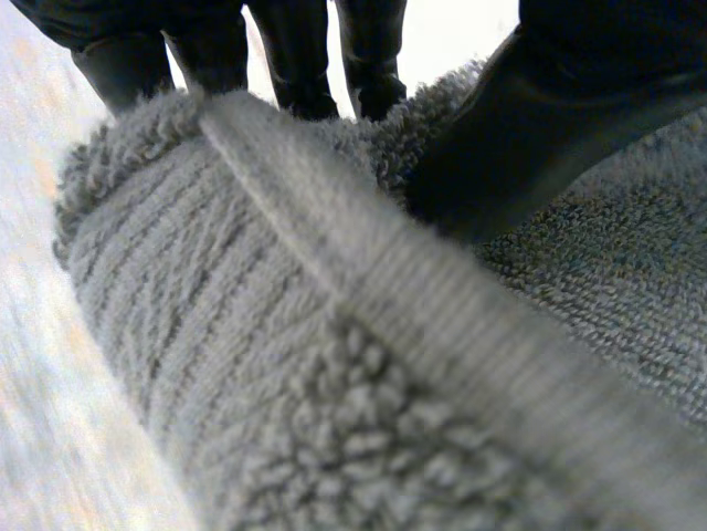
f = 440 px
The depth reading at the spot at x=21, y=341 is fifty-three centimetres.
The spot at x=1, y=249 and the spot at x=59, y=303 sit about nine centimetres from each other.
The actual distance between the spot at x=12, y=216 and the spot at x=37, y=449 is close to twenty-nine centimetres.
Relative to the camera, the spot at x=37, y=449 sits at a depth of fifty-two centimetres.
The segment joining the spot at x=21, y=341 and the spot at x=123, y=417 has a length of fifteen centimetres.
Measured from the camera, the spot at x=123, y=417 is fifty-five centimetres away.
